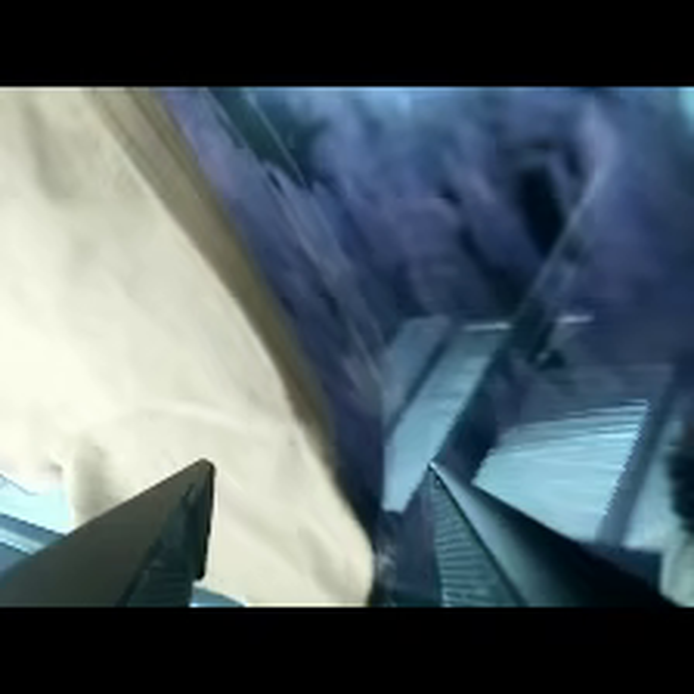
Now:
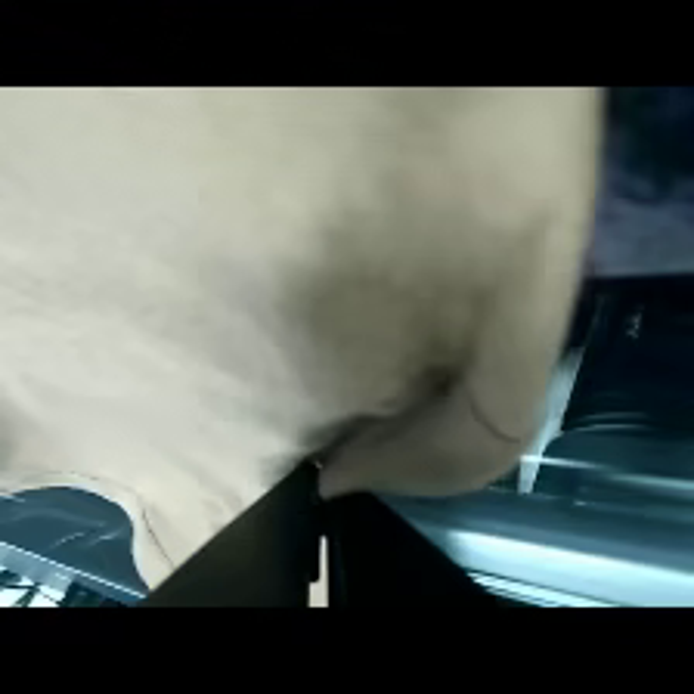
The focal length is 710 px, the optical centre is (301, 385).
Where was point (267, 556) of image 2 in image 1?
on the gripper
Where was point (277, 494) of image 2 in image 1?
on the gripper
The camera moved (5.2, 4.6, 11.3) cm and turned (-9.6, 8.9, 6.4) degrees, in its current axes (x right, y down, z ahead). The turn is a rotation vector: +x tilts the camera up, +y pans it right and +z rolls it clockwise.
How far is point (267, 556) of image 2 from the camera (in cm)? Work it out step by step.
In image 1: it moves with the camera, so can't triangulate
Depth ≈ 13.3 cm
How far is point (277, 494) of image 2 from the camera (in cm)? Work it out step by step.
In image 1: it moves with the camera, so can't triangulate
Depth ≈ 16.7 cm
